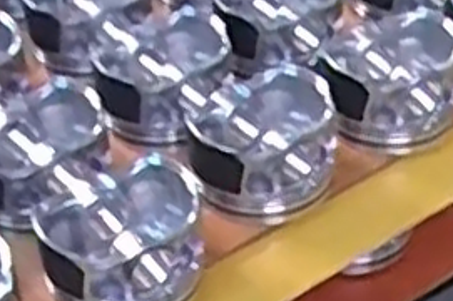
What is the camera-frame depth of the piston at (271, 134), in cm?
59.0
